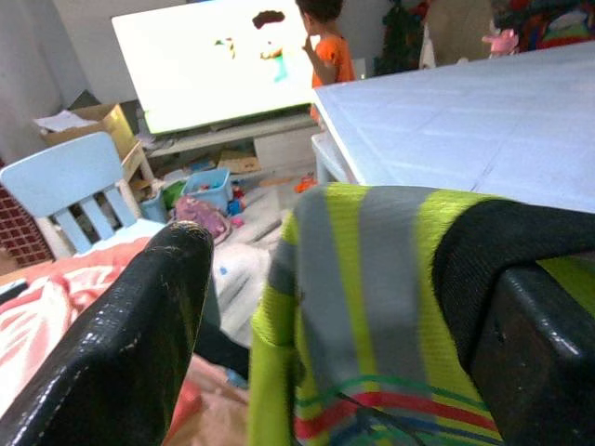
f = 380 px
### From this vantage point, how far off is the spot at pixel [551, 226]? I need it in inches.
Its depth is about 2.9 inches.

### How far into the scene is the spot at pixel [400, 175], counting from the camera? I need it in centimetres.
The camera is 39.7 centimetres from the spot at pixel [400, 175].

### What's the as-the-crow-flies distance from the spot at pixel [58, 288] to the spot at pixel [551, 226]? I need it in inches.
My estimate is 16.3 inches.

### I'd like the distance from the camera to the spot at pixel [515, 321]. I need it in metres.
Maybe 0.064 metres.

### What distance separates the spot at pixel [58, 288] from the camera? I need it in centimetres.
I'd say 36.6 centimetres.

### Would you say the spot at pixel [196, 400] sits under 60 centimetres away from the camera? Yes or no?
Yes

